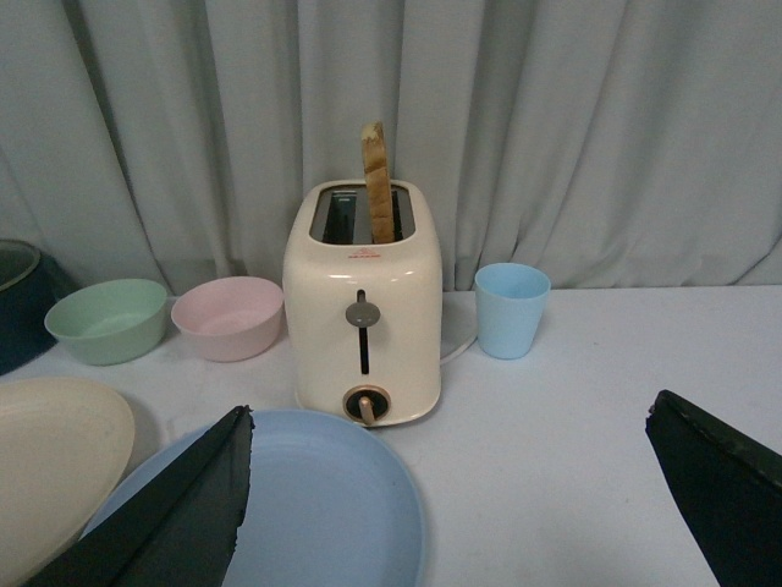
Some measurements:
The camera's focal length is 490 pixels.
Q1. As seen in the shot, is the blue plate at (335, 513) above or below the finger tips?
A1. below

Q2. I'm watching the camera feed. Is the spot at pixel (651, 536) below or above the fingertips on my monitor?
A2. below

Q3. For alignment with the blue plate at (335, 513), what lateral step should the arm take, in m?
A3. left 0.050

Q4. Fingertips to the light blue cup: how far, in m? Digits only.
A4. 0.387

